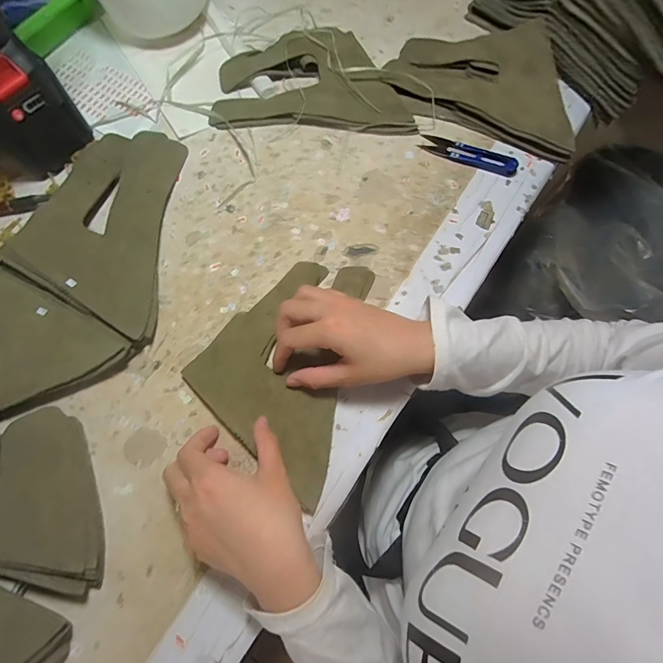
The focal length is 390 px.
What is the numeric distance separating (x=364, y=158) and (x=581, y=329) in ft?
0.90

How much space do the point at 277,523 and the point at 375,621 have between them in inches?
4.52

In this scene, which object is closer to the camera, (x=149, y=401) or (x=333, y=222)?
(x=149, y=401)

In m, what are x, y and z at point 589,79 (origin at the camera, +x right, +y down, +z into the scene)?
(0.279, -0.272, 0.420)

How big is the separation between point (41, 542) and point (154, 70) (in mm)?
473

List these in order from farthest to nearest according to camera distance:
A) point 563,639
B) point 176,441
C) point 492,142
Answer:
point 492,142 → point 176,441 → point 563,639

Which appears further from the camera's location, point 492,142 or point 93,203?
point 492,142

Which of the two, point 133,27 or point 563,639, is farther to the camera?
point 133,27

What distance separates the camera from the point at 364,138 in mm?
419

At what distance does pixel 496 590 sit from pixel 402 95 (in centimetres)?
45.0

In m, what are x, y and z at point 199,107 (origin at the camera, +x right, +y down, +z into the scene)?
(-0.145, -0.246, 0.427)

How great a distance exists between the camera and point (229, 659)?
28.3cm

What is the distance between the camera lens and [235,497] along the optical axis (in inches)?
10.06

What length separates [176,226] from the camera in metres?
0.39

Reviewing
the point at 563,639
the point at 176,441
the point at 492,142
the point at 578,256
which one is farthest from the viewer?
the point at 578,256

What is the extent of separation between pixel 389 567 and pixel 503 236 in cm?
33.8

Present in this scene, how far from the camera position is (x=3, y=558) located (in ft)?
0.89

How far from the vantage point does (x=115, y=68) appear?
1.455 ft

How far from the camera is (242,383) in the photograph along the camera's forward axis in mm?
336

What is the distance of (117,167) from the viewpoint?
0.39m

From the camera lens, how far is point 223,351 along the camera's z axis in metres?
0.34

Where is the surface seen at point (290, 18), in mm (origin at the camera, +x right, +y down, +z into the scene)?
(-49, -374, 465)

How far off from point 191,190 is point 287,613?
376mm
